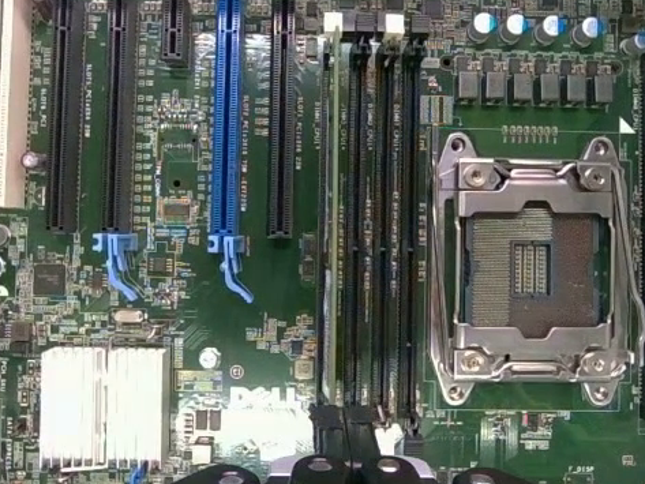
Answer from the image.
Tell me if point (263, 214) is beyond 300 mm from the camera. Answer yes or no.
No
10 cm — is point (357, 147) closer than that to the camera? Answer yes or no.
No
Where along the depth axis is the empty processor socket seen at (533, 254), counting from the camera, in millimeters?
About 206 mm from the camera.
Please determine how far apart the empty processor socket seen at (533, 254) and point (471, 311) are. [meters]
~0.033 m
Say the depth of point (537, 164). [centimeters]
Roughly 20.5 cm from the viewpoint.
